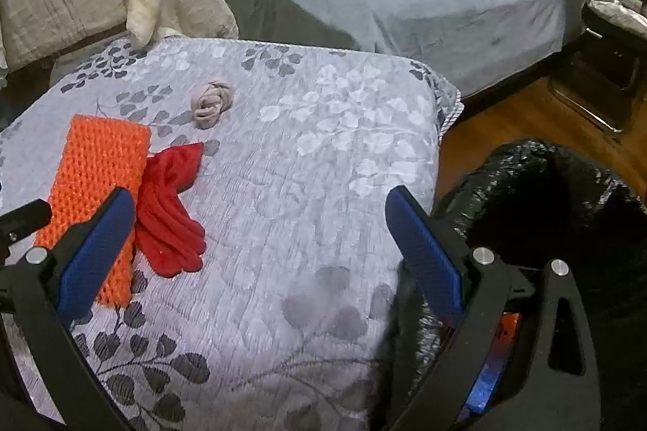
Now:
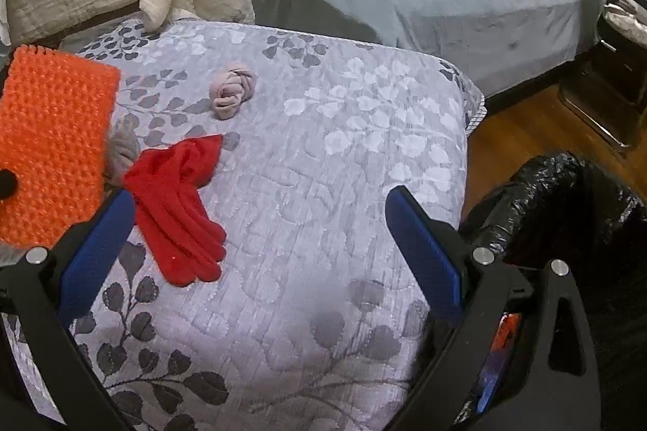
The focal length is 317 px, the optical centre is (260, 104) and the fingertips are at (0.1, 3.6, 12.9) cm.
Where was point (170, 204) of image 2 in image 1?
[155, 207]
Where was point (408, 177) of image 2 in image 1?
[373, 172]
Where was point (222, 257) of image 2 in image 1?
[204, 251]
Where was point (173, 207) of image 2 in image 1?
[157, 209]
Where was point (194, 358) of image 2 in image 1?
[179, 341]
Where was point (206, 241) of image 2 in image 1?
[188, 237]
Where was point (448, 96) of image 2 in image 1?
[417, 94]
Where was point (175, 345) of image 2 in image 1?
[163, 330]
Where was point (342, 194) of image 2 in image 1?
[312, 190]
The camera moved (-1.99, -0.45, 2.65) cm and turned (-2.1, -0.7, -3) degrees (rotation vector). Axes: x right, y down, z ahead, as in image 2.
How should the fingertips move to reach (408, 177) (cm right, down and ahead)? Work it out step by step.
In image 1: (373, 172)
Lens distortion: too large to triangulate
Estimated depth ≈ 22.5 cm
Right of the camera ≈ 11.6 cm
Down from the camera ≈ 5.7 cm
Offset = (right, down, depth) − fingertips = (11.6, 5.7, 22.5) − (0.1, 3.6, 12.9) = (11.5, 2.1, 9.6) cm
Between the fingers? no
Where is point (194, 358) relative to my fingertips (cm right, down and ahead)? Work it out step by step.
In image 1: (179, 341)
Lens distortion: too large to triangulate
Estimated depth ≈ 14.1 cm
Right of the camera ≈ -4.0 cm
Down from the camera ≈ 15.2 cm
Offset = (right, down, depth) − fingertips = (-4.0, 15.2, 14.1) − (0.1, 3.6, 12.9) = (-4.1, 11.6, 1.2) cm
Between the fingers? no
